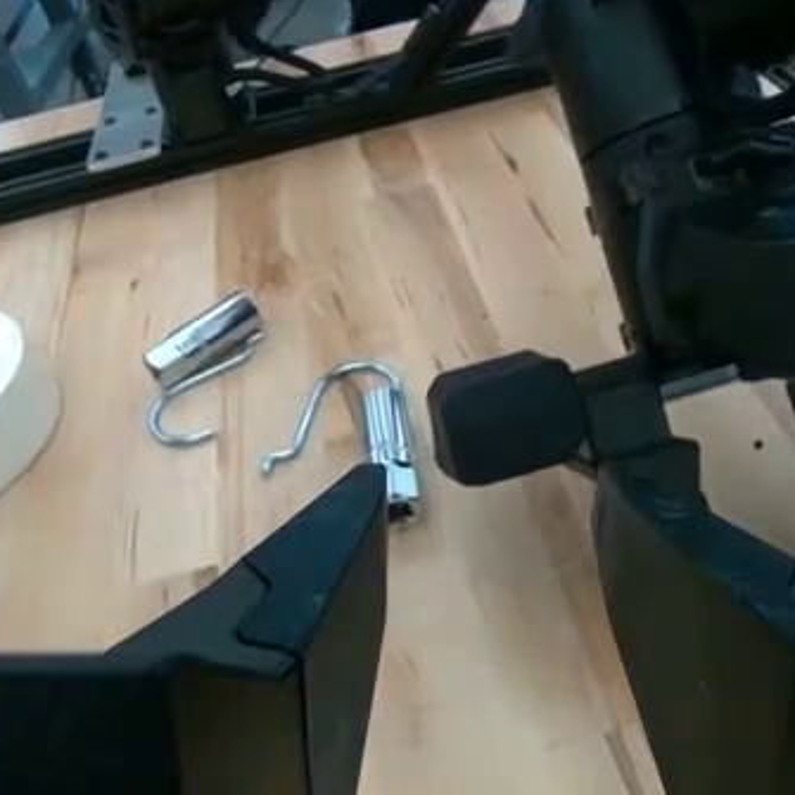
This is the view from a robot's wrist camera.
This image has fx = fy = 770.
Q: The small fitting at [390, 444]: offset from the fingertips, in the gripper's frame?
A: left 1.1 in / down 2.8 in / forward 6.8 in
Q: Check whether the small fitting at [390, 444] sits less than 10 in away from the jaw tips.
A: yep
